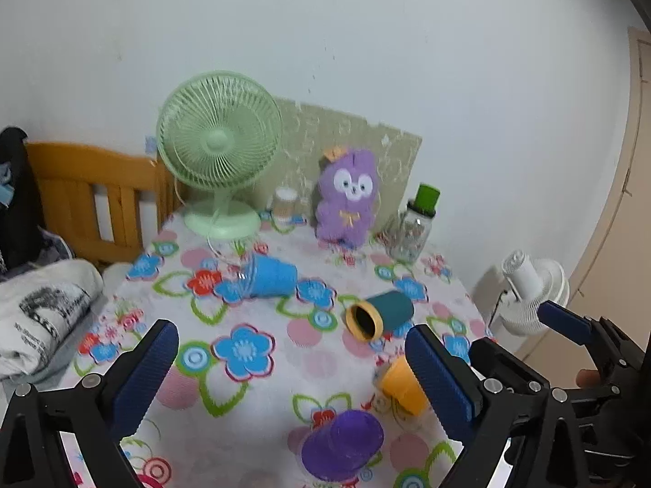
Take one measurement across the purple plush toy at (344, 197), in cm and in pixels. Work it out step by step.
Physical span ~ 13.3 cm
Edges: (319, 196), (376, 200)
Span in pixels = sqrt((376 - 319)**2 + (200 - 196)**2) = 57 px
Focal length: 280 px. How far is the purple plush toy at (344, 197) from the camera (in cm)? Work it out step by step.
Distance = focal length * physical span / span in pixels = 280 * 13.3 / 57 = 65.3 cm
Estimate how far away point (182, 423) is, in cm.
24.3
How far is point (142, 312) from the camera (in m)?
0.361
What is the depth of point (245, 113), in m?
0.411
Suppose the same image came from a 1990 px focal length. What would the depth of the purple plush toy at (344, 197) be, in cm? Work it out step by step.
Distance = focal length * physical span / span in pixels = 1990 * 13.3 / 57 = 464.3 cm
